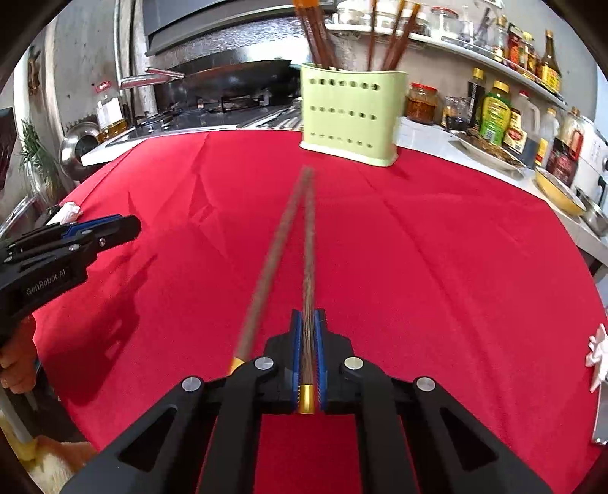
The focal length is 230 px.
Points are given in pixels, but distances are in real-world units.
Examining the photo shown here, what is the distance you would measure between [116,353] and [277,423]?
0.12 metres

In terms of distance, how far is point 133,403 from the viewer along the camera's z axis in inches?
3.52

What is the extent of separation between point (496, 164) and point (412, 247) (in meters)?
0.41

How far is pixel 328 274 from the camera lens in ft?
0.53

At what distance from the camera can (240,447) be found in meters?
0.04

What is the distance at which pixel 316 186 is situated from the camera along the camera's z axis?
0.24m

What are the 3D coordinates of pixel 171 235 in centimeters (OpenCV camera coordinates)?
(-12.6, -2.3, 19.1)

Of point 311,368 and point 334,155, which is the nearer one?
point 311,368

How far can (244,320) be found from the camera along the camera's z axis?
135 mm

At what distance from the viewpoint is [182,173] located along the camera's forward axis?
285 mm

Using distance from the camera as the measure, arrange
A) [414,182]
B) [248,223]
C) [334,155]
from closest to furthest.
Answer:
[248,223] < [414,182] < [334,155]

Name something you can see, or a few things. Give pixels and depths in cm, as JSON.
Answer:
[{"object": "red-covered table", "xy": [436, 266], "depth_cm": 16.4}, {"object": "green holder", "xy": [351, 118], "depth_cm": 26.3}]

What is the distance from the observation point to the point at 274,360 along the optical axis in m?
0.08

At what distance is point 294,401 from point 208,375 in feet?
0.23

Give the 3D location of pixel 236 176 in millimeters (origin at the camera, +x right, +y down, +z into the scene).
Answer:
(-86, -101, 265)

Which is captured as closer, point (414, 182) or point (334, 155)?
point (414, 182)

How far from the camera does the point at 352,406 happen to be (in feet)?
0.21

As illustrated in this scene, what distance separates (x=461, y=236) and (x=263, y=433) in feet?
0.74
